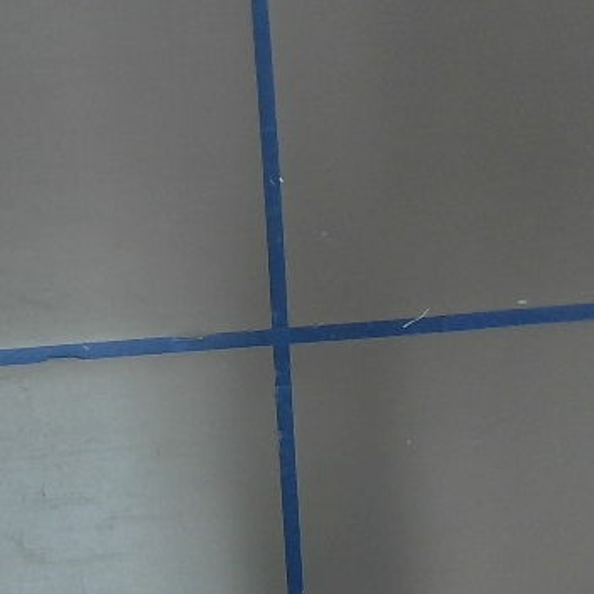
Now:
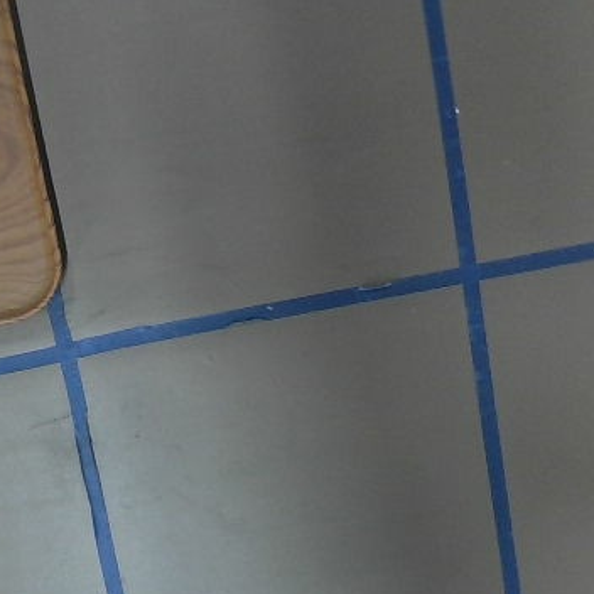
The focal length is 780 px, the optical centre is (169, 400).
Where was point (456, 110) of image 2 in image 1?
[280, 179]
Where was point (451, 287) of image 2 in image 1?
[262, 347]
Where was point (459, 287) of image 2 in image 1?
[270, 348]
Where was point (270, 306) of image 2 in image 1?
[86, 346]
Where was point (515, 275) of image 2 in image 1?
[324, 343]
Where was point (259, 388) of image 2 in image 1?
[68, 425]
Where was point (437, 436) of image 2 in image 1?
[238, 490]
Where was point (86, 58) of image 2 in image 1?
out of view
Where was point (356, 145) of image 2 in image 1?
[182, 202]
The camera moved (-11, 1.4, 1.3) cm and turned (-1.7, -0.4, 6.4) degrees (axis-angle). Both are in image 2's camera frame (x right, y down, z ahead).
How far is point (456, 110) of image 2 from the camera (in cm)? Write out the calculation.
In image 1: (280, 179)
Lens distortion: small
With the camera's turn undone = (280, 179) rotated by (1.7, 0.4, -6.4) degrees = (260, 142)
Parallax in x = 260 - 456 = -196 px
Pixels from centre = 260 - 169 = 91 px
Depth = (focal length × move right - pixels from centre × move ahead) / parallax = (780 × (-11) - 91 × 1.3) / (-196) = (-8580 - 118.3) / (-196) = -8698.3 / (-196) = 44.4 cm
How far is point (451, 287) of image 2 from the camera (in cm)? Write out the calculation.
In image 1: (262, 347)
Lens distortion: small
With the camera's turn undone = (262, 347) rotated by (1.7, 0.4, -6.4) degrees = (260, 313)
Parallax in x = 260 - 451 = -191 px
Pixels from centre = 260 - 169 = 91 px
Depth = (focal length × move right - pixels from centre × move ahead) / parallax = (780 × (-11) - 91 × 1.3) / (-191) = (-8580 - 118.3) / (-191) = -8698.3 / (-191) = 45.5 cm
